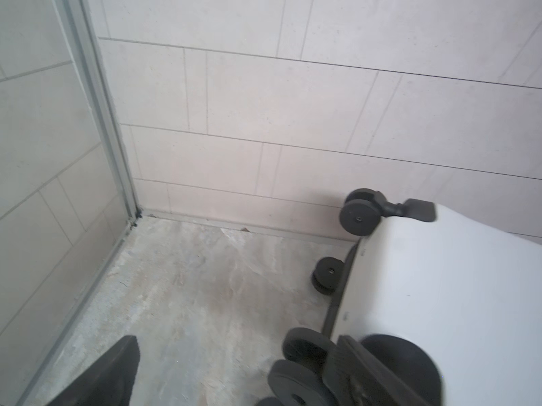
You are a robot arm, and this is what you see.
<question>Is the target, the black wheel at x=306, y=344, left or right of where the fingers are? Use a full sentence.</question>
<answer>The black wheel at x=306, y=344 lies to the gripper's right.</answer>
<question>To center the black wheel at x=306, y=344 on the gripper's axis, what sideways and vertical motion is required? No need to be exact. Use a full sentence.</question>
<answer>The alignment correction needed for the black wheel at x=306, y=344 in gripper coordinates is 6 cm right and 10 cm down.</answer>
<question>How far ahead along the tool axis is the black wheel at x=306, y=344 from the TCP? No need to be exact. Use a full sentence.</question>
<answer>The fingertips would come level with the black wheel at x=306, y=344 after a forward move of 6 cm.</answer>
